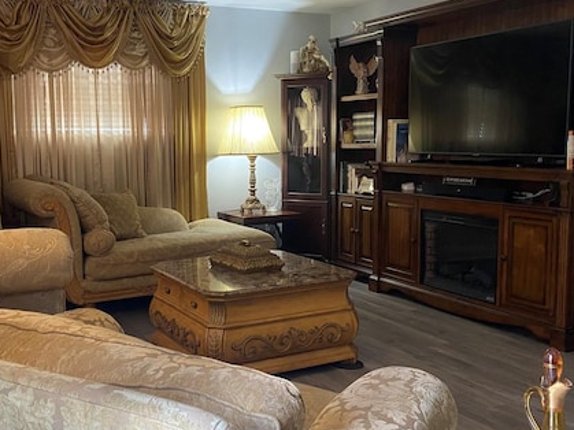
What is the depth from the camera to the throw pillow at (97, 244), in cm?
421.9
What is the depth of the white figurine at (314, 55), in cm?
572.7
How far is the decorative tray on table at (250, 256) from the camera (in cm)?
340.2
